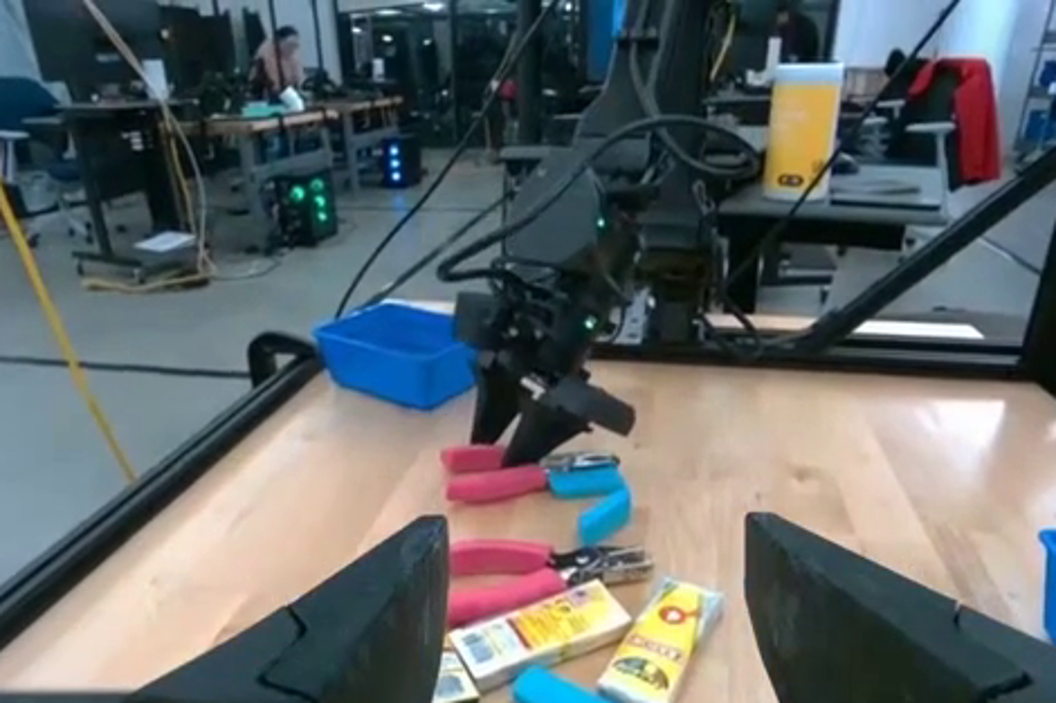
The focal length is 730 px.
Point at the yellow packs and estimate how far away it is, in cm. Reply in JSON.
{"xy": [666, 643], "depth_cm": 37.0}
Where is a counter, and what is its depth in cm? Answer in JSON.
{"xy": [879, 495], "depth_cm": 52.1}
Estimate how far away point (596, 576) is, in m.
0.432
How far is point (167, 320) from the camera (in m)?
3.532
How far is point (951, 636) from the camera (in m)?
0.067
